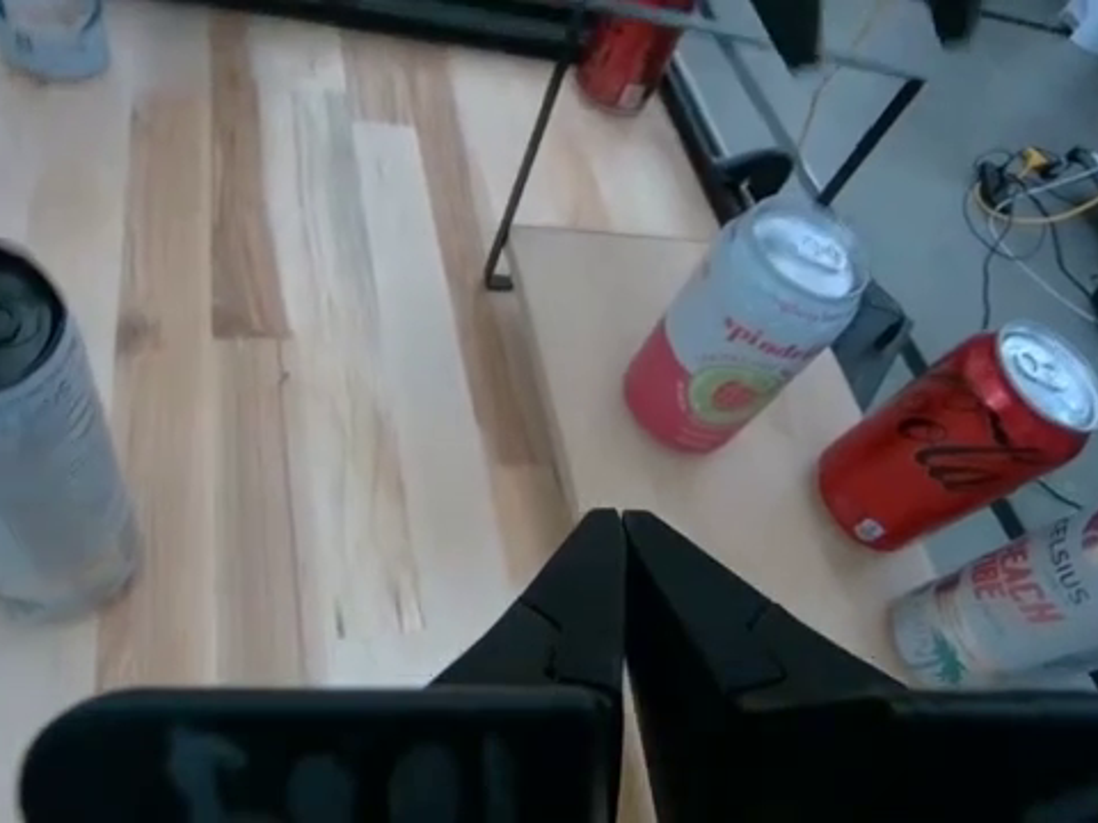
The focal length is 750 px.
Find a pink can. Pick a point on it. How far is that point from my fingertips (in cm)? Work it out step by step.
Where the fingertips would meet: at (622, 541), depth ≈ 10.9 cm
Pink can: at (762, 307), depth ≈ 30.0 cm
Forward = object depth - fingertip depth = 30.0 - 10.9 = 19.1 cm
Right of the fingertips ≈ 7.5 cm
Down from the fingertips ≈ -6.2 cm
Straight-line distance = √(forward² + right² + down²) = √(19.1² + 7.5² + (-6.2)²) = 21.4 cm
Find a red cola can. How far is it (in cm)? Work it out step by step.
Location: (991, 421)
Opposite edges: (824, 501), (1087, 364)
Size in pixels = √((1087 - 824)² + (501 - 364)²) = 297 px
True size ≈ 13.0 cm
Depth = focal length · true size / size in pixels = 750 · 13.0 / 297 = 32.8 cm
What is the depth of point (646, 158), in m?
0.588
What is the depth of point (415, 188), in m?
0.485
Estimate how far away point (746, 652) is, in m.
0.064
